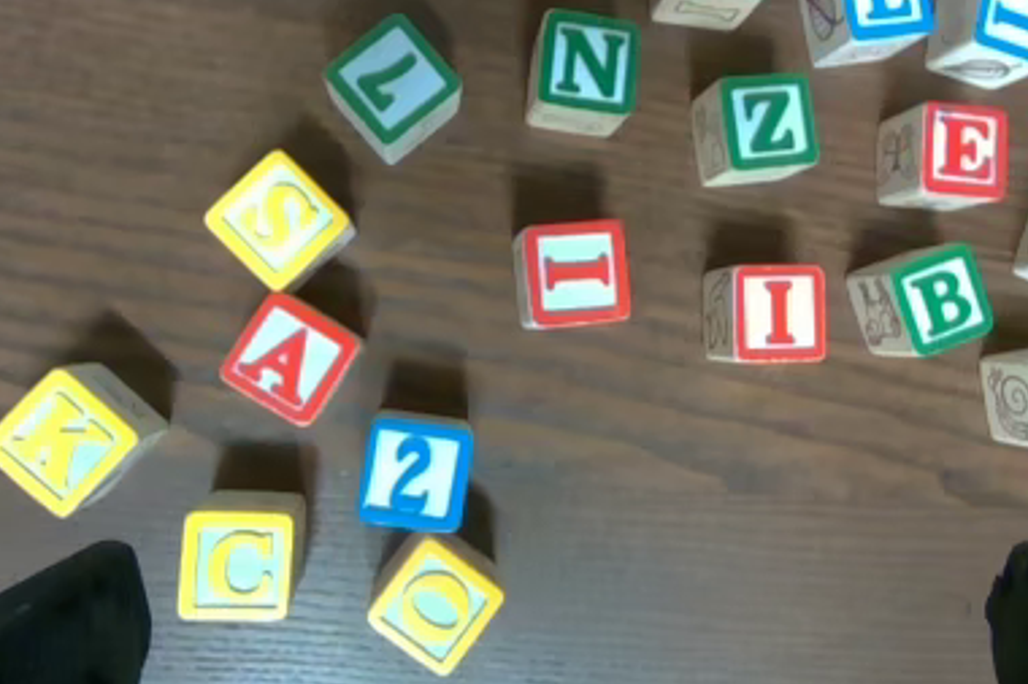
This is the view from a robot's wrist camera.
Prompt: Which side of centre, right or left, is the only one the red-bordered cube seen at x=293, y=352 is absent from?
Response: right

Prompt: If a text caption were centered exactly between the block seen at x=82, y=428 and the yellow cube seen at x=279, y=225, on which side of the caption would the yellow cube seen at x=279, y=225 be: left or right?
Response: right

Prompt: Where would you grab the yellow cube seen at x=279, y=225, its right or left side, to pull it in toward the middle of the image?
Response: right

Prompt: Which half of the photo could you skip when looking for the red-bordered cube seen at x=293, y=352, right or left?
Response: right

Prompt: If the robot grabbed at the view's centre and missed the block seen at x=82, y=428, on which side of the block seen at x=82, y=428 did that attempt land, right or left?
Response: right

Prompt: Sweeping your gaze up the frame from its lower edge, which would you notice first, the block seen at x=82, y=428 or the yellow cube seen at x=279, y=225?
Response: the block

